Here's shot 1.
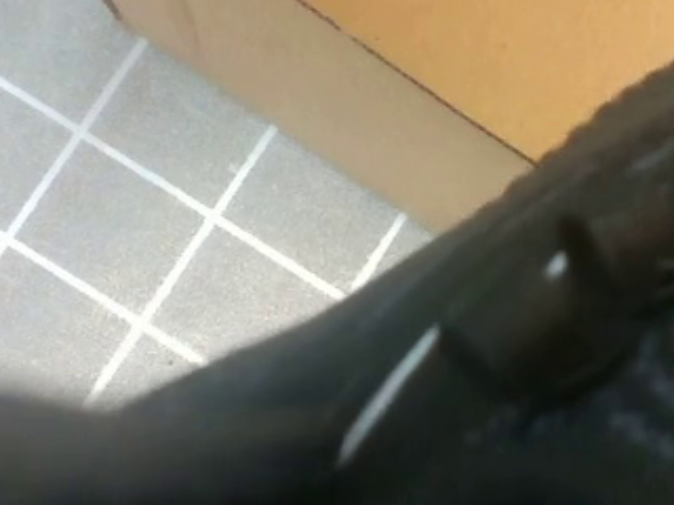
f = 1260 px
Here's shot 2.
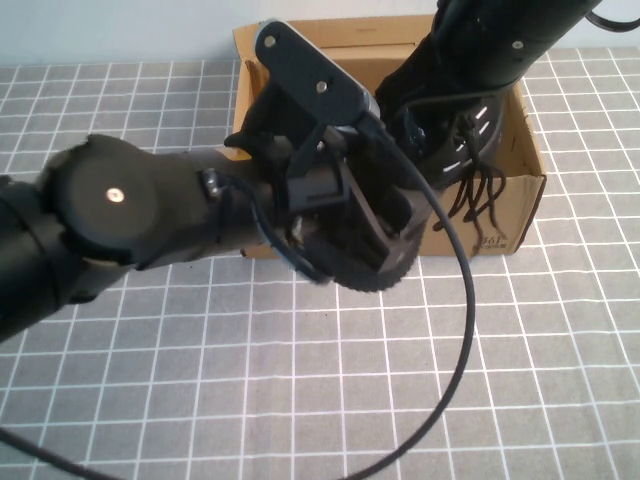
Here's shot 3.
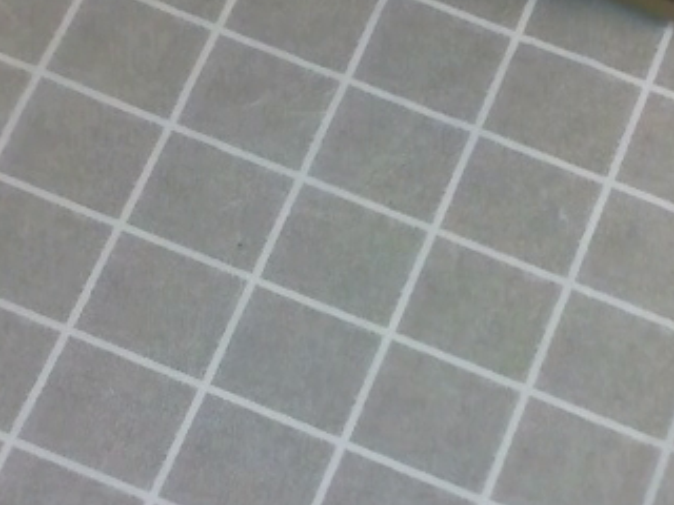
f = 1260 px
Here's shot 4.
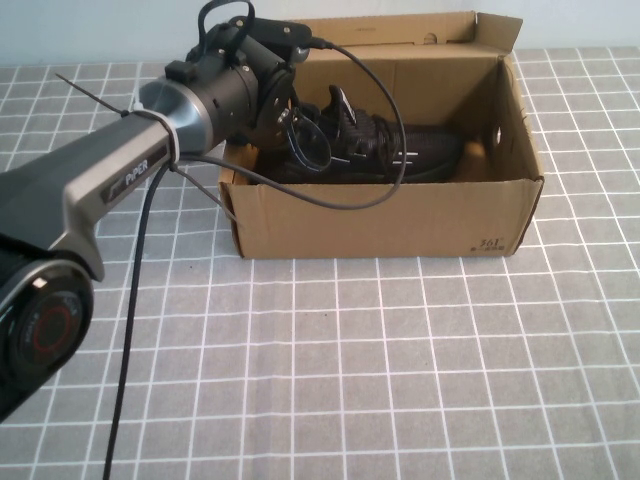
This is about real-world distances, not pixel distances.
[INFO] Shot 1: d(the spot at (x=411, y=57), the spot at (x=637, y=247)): 283 mm
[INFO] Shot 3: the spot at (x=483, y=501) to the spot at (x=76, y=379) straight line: 135 mm
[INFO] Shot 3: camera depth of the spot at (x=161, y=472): 397 mm
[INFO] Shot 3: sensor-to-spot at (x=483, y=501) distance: 395 mm
